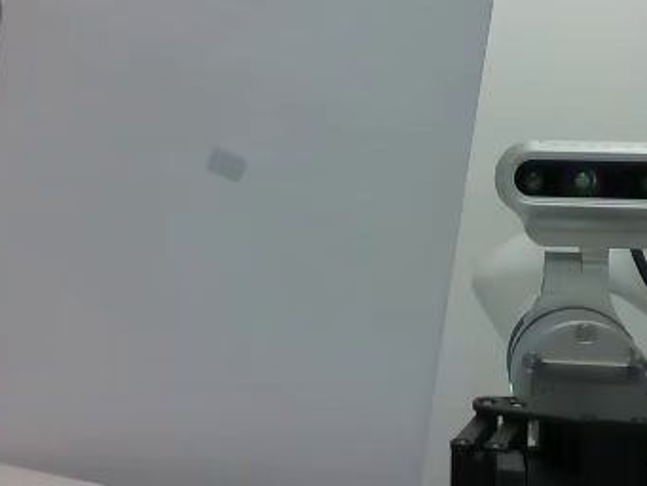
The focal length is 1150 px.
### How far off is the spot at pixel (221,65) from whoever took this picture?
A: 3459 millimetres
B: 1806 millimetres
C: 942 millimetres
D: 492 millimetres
C

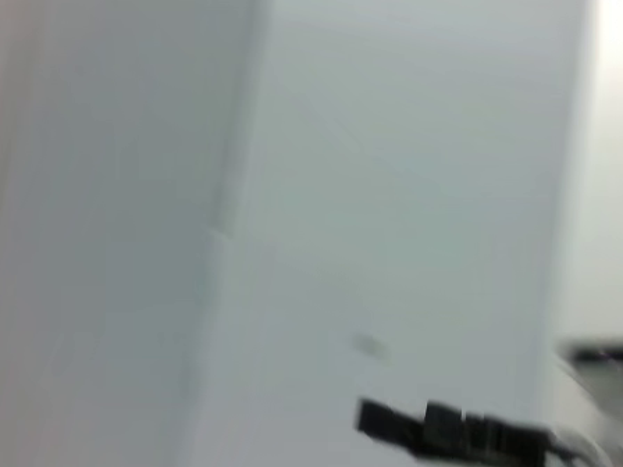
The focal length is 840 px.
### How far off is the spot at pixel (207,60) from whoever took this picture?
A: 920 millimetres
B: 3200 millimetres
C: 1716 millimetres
A

